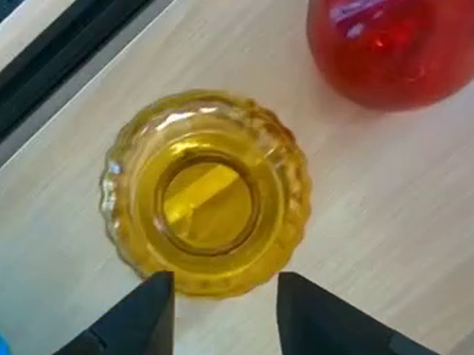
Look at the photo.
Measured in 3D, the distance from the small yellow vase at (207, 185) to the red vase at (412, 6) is 8.5 centimeters.
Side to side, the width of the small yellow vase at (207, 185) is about 5.7 centimeters.
